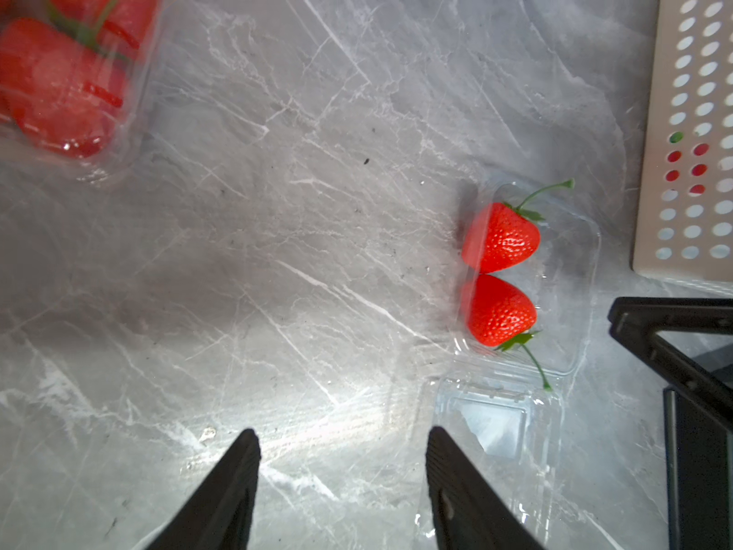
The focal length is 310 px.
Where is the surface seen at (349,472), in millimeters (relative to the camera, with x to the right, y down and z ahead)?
(-11, 111, 186)

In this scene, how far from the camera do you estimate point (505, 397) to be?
0.759 ft

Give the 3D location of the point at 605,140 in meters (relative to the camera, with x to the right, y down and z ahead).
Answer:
(0.197, -0.105, 0.267)

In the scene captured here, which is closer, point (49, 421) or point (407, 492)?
point (49, 421)

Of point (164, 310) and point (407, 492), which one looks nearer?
point (164, 310)

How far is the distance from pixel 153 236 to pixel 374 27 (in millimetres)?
169

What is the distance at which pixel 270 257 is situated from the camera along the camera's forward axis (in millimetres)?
165

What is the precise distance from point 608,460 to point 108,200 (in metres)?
0.397

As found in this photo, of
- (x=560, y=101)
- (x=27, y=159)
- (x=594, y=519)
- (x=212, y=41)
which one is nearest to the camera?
(x=27, y=159)

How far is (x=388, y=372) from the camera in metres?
0.194

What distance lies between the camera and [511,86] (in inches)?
8.91

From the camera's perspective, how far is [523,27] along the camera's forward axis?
0.754 feet

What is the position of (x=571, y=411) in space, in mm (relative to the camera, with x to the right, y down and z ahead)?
(162, 102, 258)

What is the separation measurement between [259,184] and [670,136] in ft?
1.056

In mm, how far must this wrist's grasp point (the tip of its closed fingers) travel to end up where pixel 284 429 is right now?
90

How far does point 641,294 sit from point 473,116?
0.720 feet

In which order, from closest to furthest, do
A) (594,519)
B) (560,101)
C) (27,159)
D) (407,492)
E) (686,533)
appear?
(27,159)
(407,492)
(560,101)
(594,519)
(686,533)

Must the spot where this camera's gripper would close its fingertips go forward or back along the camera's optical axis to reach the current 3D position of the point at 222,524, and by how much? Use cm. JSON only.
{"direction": "back", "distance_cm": 3.5}

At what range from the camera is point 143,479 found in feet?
0.473

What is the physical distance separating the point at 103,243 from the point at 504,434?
271 mm

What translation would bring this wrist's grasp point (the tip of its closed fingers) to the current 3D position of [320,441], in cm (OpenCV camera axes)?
(-2.1, 4.1, 8.3)

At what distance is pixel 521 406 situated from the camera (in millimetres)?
237

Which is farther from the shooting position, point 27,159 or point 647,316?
point 647,316

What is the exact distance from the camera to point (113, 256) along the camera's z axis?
5.39 inches

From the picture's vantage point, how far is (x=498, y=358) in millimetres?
228

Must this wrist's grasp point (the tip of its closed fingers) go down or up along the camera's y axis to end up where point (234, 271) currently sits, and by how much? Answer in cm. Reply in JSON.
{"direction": "up", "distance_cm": 5.1}

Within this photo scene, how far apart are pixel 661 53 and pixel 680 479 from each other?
0.353 m
